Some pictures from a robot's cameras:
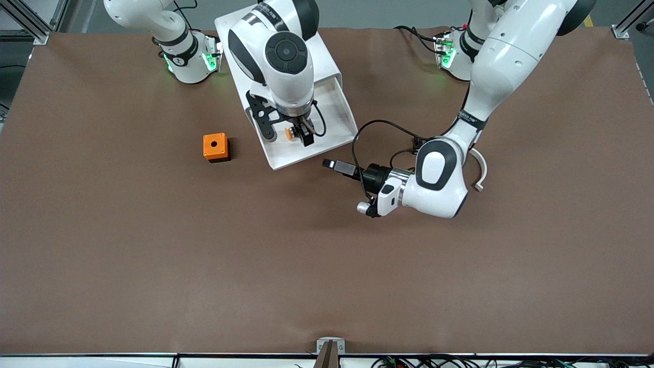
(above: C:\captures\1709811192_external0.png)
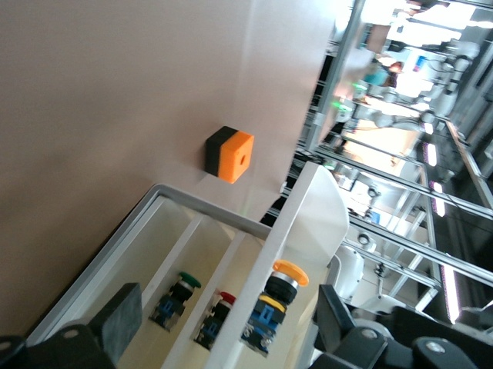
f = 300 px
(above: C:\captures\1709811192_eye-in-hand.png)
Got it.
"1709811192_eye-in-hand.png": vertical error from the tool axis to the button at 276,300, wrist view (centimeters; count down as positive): +4.7
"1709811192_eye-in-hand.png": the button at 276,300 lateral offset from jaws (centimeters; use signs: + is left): -3.5
